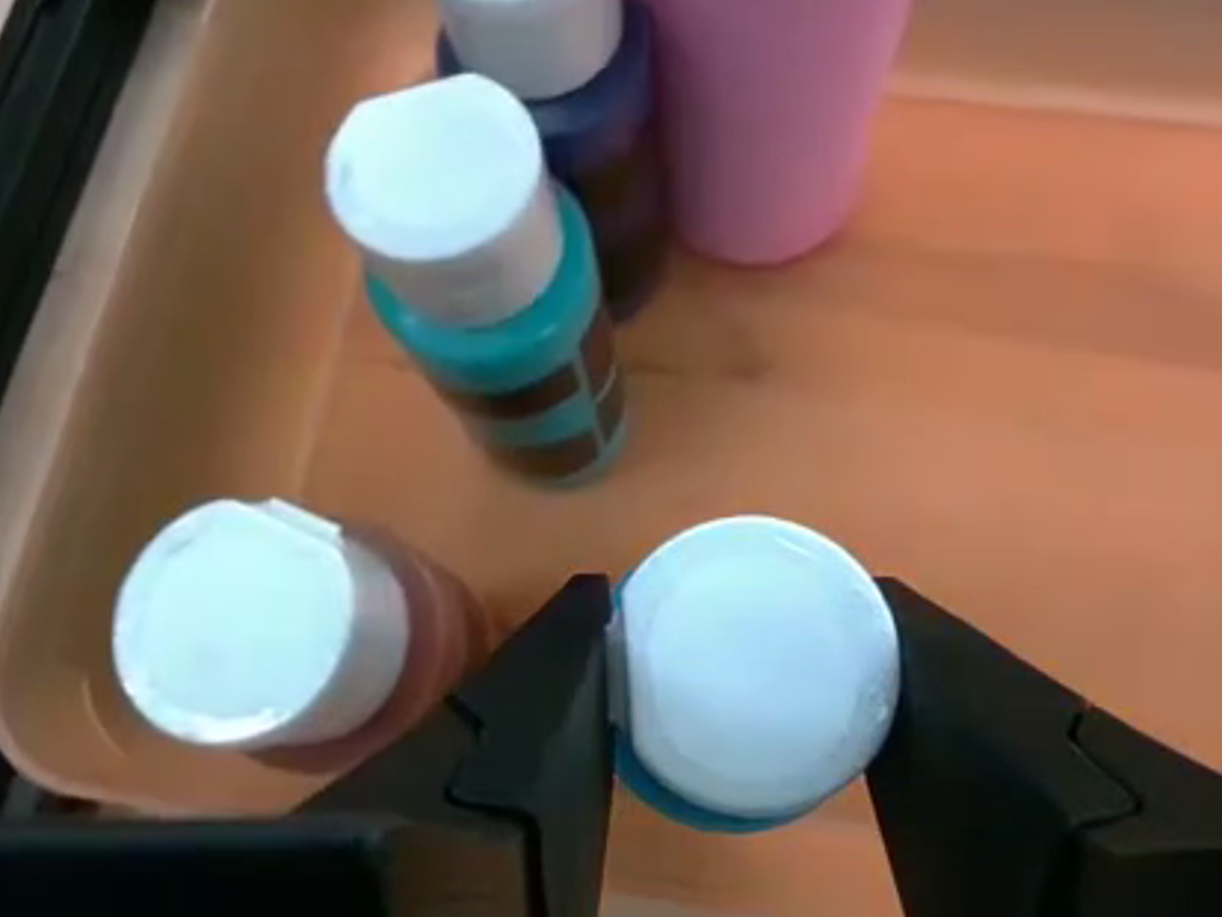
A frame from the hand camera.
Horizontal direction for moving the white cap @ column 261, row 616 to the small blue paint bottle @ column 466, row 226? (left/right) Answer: right
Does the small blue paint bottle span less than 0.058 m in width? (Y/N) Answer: Y
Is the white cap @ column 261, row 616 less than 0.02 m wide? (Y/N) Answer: N
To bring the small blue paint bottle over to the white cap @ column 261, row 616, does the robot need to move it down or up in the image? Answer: down
